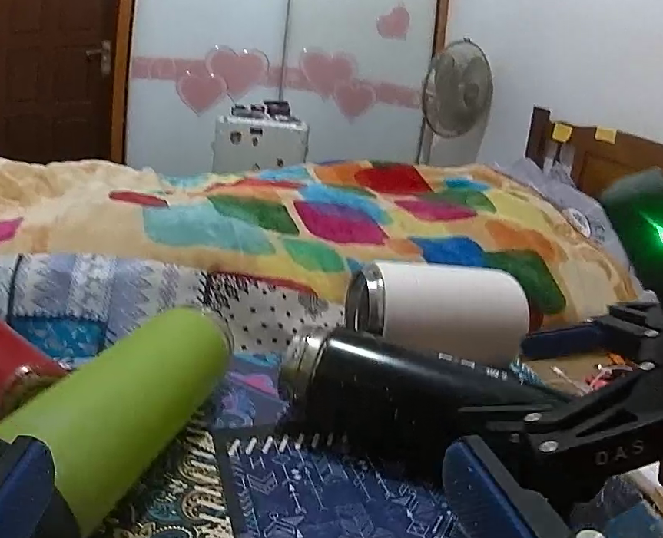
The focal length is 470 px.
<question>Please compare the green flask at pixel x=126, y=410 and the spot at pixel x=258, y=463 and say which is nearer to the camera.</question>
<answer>The green flask at pixel x=126, y=410.</answer>
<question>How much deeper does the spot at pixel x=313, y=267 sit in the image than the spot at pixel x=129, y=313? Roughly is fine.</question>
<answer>181 mm.</answer>
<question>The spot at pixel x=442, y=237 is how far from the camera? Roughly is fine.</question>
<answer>908 mm.</answer>
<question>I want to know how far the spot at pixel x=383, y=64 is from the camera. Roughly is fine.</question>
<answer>2193 mm.</answer>
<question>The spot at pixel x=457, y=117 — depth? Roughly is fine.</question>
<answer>1859 mm.</answer>
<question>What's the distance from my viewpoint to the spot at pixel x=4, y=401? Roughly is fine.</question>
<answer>186 mm.</answer>
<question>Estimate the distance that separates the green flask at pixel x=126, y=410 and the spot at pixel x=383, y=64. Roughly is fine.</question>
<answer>2301 mm.</answer>
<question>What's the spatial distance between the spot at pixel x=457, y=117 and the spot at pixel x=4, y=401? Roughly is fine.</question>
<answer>1941 mm.</answer>
